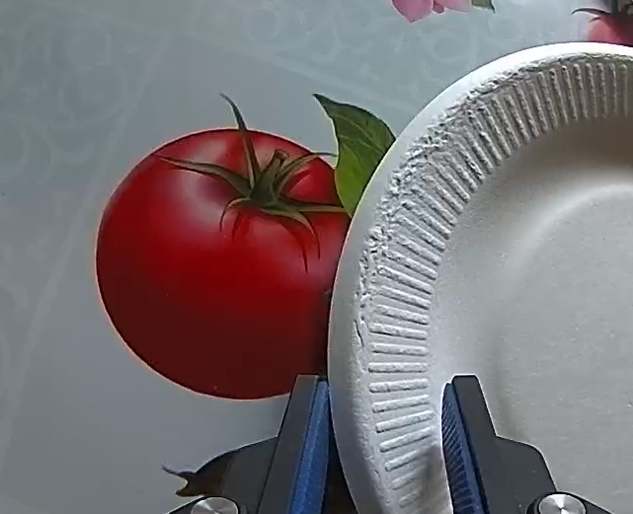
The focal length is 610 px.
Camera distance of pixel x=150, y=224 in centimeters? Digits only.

14.2

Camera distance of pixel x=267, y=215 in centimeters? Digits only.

14.9

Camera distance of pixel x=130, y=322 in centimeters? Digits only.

13.4

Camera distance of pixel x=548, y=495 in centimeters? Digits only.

7.7

